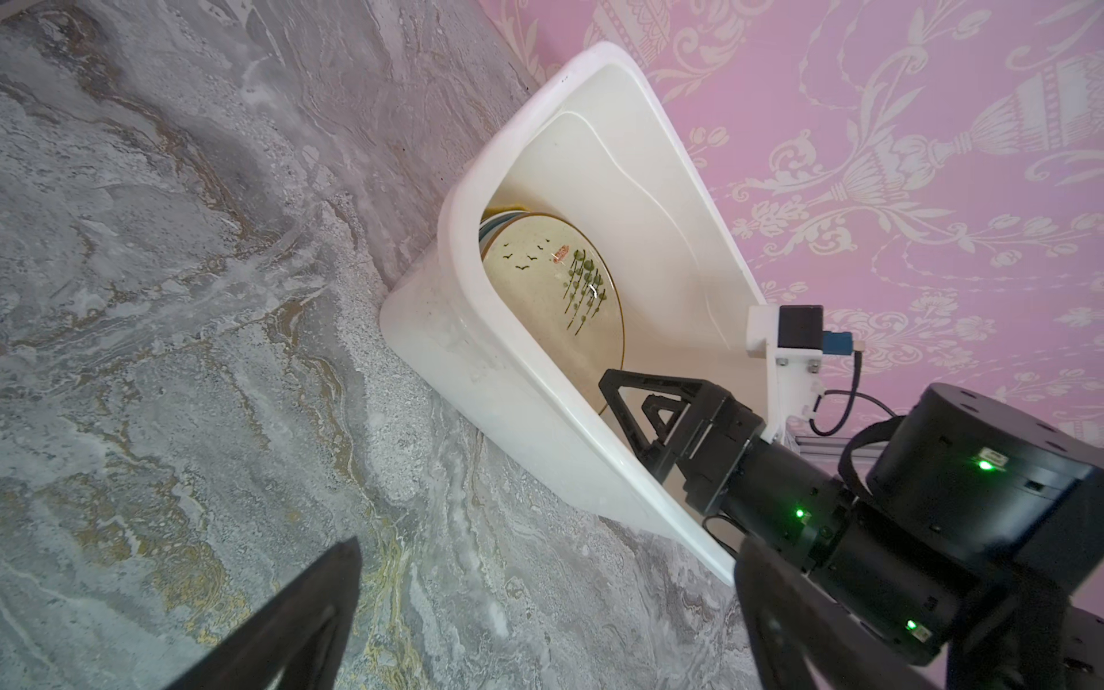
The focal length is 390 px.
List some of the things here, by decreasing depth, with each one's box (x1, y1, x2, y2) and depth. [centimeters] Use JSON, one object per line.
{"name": "beige round plate", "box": [482, 214, 624, 413], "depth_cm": 36.6}
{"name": "white plastic bin", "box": [381, 43, 774, 582], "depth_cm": 32.4}

